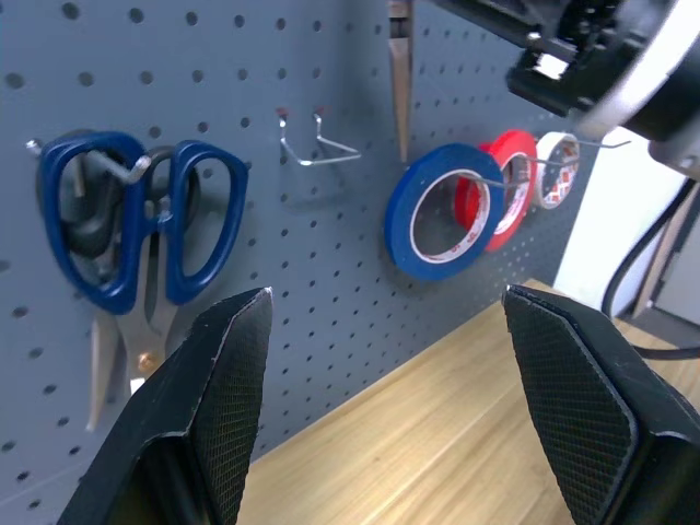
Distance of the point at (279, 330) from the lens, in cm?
32.5
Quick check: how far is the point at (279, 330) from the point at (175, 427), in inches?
10.6
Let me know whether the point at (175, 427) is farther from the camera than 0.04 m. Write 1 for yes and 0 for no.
1
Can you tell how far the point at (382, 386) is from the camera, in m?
0.434
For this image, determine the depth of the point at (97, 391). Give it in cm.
23.7
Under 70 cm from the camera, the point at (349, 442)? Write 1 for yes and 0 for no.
1
